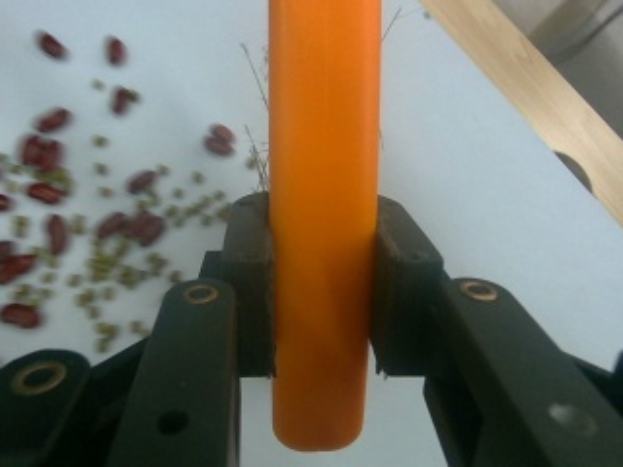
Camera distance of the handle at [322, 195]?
About 7.5cm.

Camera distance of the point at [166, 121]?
About 20.8cm.

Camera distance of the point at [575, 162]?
About 32.1cm.

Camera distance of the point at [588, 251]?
About 27.3cm.

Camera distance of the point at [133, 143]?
About 19.8cm.

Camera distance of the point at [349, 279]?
About 7.9cm.

